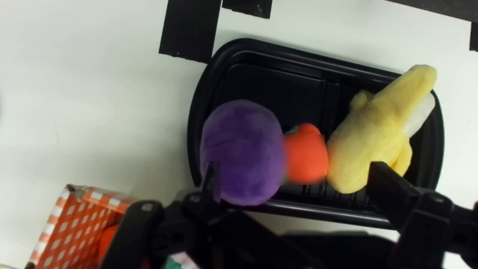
width of the purple plush toy at 241,140? (in cm) Answer: ~6.4 centimeters
Depth-wise, which is further back, the plain round orange toy at 306,148 or the purple plush toy at 241,140? Answer: the plain round orange toy
Tell me which of the yellow banana plush and the black tray sits nearer to the lens. Answer: the yellow banana plush
How much distance lies between the black tray at 304,84 and the yellow banana plush at 369,139, point to point? (in cm) Answer: ~8.8 centimeters
